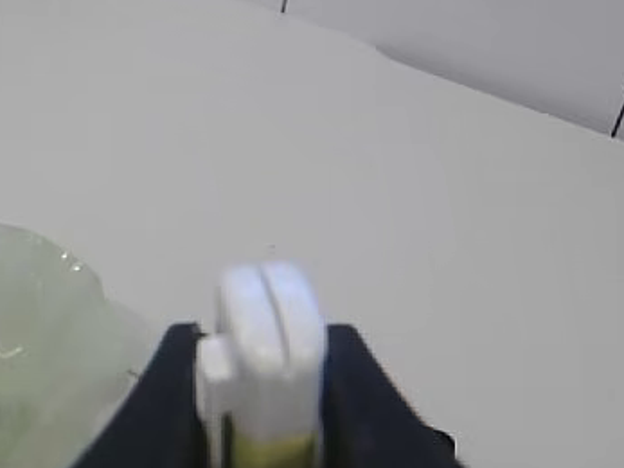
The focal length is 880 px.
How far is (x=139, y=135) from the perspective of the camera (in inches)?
30.17

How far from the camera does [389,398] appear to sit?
0.097 metres

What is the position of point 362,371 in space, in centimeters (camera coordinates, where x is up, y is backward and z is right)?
(-1.6, -10.3, 0.6)

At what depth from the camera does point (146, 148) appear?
29.56 inches

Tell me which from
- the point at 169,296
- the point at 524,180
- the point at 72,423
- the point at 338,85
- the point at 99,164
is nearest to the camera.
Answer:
the point at 72,423

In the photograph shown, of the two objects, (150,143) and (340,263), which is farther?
(150,143)

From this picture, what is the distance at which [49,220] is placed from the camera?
644 mm

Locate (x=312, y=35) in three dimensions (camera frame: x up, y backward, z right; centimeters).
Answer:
(23.4, -102.3, 0.0)

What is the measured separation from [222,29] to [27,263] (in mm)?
538

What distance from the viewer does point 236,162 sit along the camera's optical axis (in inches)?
29.74

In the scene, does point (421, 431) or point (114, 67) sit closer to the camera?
point (421, 431)

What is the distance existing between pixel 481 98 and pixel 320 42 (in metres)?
0.198

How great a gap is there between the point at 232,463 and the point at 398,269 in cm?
57.2

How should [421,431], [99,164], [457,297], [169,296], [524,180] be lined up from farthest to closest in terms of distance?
[524,180] > [99,164] > [457,297] > [169,296] > [421,431]

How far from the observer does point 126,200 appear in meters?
0.680

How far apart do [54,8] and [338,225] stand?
0.482 m

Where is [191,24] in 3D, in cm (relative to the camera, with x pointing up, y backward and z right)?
(24.1, -99.3, -13.8)

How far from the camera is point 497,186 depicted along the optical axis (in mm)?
793

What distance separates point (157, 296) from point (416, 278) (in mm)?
192

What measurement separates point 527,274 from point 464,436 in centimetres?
18.8

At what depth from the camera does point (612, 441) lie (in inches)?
21.93

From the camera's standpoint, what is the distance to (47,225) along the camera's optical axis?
0.637 metres

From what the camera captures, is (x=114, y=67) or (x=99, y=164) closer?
(x=99, y=164)
